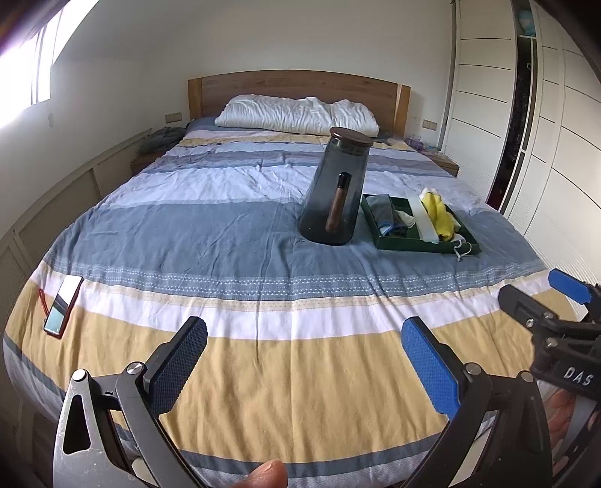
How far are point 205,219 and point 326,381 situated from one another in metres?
0.461

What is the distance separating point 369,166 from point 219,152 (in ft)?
2.450

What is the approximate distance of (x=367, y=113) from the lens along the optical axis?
4.221ft

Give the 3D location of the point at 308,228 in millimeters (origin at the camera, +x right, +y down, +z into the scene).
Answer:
(16, -58, 491)

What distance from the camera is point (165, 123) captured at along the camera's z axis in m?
1.581

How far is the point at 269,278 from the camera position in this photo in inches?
15.80

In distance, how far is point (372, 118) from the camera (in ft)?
4.177

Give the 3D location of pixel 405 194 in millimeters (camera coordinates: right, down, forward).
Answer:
(351, -207, 713)

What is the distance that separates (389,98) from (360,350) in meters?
2.002

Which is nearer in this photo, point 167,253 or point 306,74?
point 167,253

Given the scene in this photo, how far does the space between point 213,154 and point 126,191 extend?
1.618 feet

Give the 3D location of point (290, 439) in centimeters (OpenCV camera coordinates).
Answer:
(-1.3, 21.4, 20.9)

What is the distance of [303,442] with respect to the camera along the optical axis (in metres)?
0.206

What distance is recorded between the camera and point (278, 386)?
26.0 cm

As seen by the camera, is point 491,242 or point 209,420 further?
point 491,242

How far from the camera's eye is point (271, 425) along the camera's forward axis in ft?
0.727

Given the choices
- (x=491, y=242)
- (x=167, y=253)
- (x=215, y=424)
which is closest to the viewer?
(x=215, y=424)

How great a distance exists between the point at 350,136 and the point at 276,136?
1094 millimetres

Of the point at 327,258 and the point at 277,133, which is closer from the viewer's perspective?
the point at 327,258

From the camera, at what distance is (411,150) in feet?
4.223

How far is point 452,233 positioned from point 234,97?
71.33 inches

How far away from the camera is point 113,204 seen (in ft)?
2.008

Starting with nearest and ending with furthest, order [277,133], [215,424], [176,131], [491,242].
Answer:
1. [215,424]
2. [491,242]
3. [277,133]
4. [176,131]
